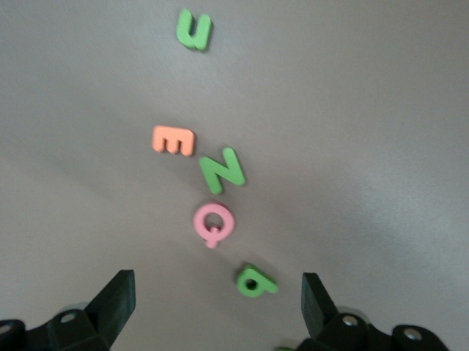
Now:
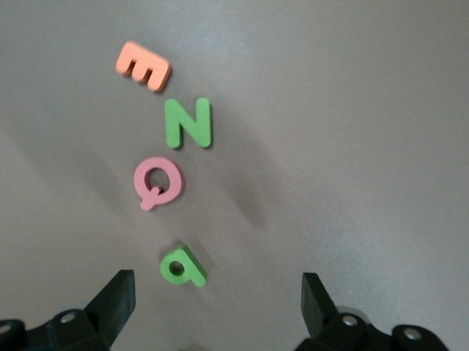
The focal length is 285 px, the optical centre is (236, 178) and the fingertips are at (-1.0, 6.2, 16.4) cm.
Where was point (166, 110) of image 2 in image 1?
[201, 166]
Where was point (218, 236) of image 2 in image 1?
[275, 249]
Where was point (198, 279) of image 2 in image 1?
[271, 287]
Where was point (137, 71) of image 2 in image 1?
[169, 145]
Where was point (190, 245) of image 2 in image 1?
[255, 263]
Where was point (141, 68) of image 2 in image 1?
[172, 142]
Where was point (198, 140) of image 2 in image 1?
[234, 181]
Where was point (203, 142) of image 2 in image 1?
[238, 181]
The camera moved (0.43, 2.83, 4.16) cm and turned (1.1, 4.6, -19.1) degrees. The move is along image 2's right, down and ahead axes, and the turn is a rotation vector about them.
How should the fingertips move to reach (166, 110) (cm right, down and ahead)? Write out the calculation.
Match in image 1: (201, 166)
Lens distortion: small
With the camera's turn undone = (201, 166) rotated by (-1.1, -4.6, 19.1) degrees = (183, 157)
Parallax in y = 157 - 110 = 47 px
Pixels from centre = 157 - 178 = -21 px
Depth = (focal length · move down - pixels from centre · move ahead) / parallax = (285 · 2.83 - (-21) · 4.16) / 47 = (806.55 - (-87.36)) / 47 = 893.91 / 47 = 19.0 cm
Right of the camera = (x - centre x) · depth / focal length = (166 - 236) · 19.0 / 285 = -4.7 cm
Down from the camera = (y - centre y) · depth / focal length = (110 - 178) · 19.0 / 285 = -4.5 cm
Offset = (right, down, depth) - fingertips = (-4.7, -4.5, 19.0) - (-1.0, 6.2, 16.4) = (-3.7, -10.7, 2.6) cm
Between the fingers? no
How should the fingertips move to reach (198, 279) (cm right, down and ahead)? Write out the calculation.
Match in image 1: (271, 287)
Lens distortion: small
With the camera's turn undone = (271, 287) rotated by (-1.1, -4.6, 19.1) degrees = (210, 295)
Parallax in y = 295 - 279 = 16 px
Pixels from centre = 295 - 178 = 117 px
Depth = (focal length · move down - pixels from centre · move ahead) / parallax = (285 · 2.83 - 117 · 4.16) / 16 = (806.55 - 486.72) / 16 = 319.83 / 16 = 20.0 cm
Right of the camera = (x - centre x) · depth / focal length = (198 - 236) · 20.0 / 285 = -2.7 cm
Down from the camera = (y - centre y) · depth / focal length = (279 - 178) · 20.0 / 285 = 7.1 cm
Offset = (right, down, depth) - fingertips = (-2.7, 7.1, 20.0) - (-1.0, 6.2, 16.4) = (-1.7, 0.9, 3.6) cm
Between the fingers? no
